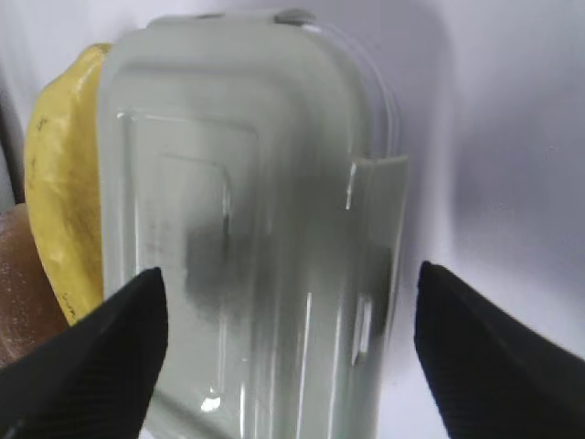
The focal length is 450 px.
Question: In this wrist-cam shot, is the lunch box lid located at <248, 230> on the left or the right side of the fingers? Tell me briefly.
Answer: Hmm, left.

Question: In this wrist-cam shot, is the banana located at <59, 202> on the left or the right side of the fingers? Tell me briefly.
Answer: Hmm, left.

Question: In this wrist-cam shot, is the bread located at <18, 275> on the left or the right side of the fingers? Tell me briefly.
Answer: Hmm, left.

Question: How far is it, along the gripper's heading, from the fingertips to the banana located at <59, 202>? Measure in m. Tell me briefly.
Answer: Still 0.104 metres.

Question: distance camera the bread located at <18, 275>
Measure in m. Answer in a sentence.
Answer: It's roughly 0.233 metres from the lens.

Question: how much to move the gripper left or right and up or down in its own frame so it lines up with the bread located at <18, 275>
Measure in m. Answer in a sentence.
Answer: Go 0.138 metres left and 0.057 metres down.

